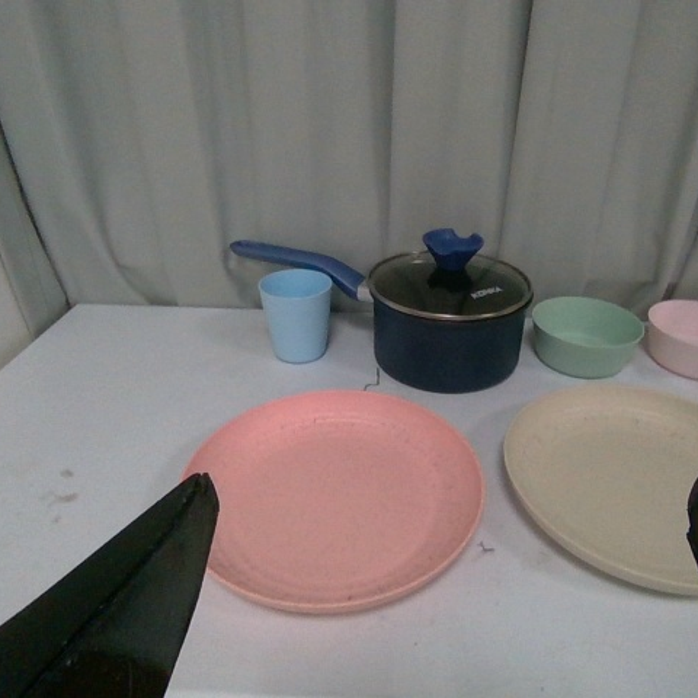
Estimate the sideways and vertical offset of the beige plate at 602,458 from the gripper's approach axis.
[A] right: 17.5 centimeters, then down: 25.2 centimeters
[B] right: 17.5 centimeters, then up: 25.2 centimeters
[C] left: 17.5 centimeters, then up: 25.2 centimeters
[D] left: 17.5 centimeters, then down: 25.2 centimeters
A

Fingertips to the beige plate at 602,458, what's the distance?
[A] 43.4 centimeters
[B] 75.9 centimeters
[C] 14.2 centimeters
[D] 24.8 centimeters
A

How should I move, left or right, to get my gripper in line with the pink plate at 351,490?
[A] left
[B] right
A

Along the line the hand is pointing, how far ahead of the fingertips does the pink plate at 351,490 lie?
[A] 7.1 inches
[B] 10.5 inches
B

